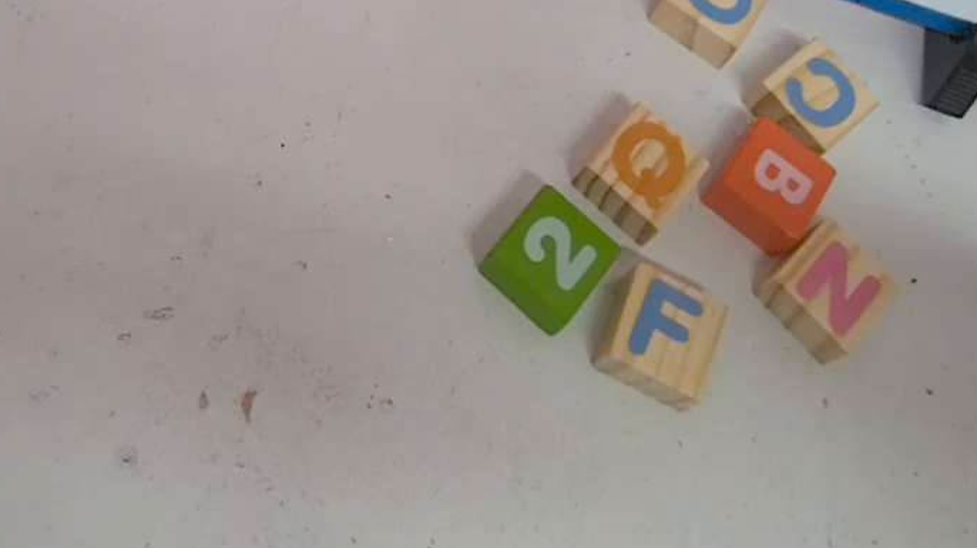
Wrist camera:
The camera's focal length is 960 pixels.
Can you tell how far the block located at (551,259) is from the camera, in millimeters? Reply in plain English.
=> Along the camera's viewing axis, the block located at (551,259) is 282 millimeters out.
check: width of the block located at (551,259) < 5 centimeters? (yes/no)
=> Yes.
